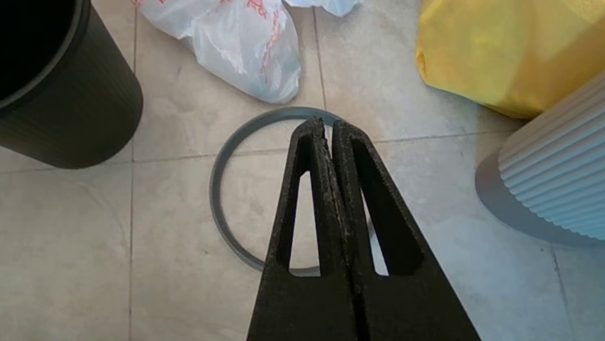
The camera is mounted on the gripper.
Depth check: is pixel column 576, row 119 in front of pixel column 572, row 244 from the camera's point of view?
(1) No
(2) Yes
(2) Yes
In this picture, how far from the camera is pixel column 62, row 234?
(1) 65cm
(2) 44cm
(1) 65cm
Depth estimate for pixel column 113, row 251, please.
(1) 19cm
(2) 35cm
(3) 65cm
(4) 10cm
(3) 65cm
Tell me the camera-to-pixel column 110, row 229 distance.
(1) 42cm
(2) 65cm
(2) 65cm
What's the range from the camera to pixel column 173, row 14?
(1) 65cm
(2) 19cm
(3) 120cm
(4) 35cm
(1) 65cm
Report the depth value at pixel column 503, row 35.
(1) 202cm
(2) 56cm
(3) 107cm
(2) 56cm
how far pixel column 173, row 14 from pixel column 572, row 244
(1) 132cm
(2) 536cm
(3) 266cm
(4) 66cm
(4) 66cm
